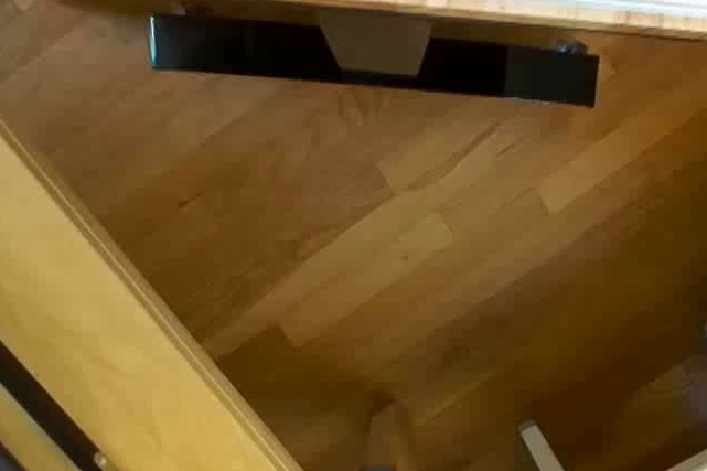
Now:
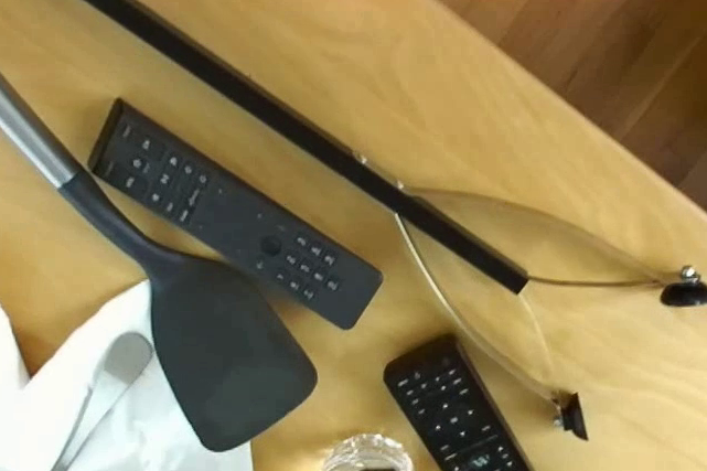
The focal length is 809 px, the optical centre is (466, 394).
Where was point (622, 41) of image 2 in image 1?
[438, 351]
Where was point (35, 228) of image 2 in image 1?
out of view
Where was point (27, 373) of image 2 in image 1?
out of view
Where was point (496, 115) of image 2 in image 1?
[218, 457]
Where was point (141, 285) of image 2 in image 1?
out of view
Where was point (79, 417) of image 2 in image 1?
out of view
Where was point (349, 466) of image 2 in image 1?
out of view
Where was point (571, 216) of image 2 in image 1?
out of view
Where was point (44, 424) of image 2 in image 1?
out of view
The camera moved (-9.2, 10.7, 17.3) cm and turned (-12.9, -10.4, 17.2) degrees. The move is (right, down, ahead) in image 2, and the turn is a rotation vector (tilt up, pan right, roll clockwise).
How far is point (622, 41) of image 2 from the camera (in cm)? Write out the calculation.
Match in image 1: (438, 351)
Lens distortion: small
With the camera's turn undone = (438, 351) rotated by (12.9, 10.4, -17.2) degrees = (545, 152)
Parallax in y = 152 - 41 = 111 px
Pixels from centre = 152 - 394 = -242 px
Depth = (focal length · move down - pixels from centre · move ahead) / parallax = (809 · 10.7 - (-242) · 17.3) / 111 = (8656.3 - (-4186.6)) / 111 = 12842.9 / 111 = 115.7 cm
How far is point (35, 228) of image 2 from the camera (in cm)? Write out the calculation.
Match in image 1: out of view, so can't triangulate
Depth by eye ≈ 50.0 cm
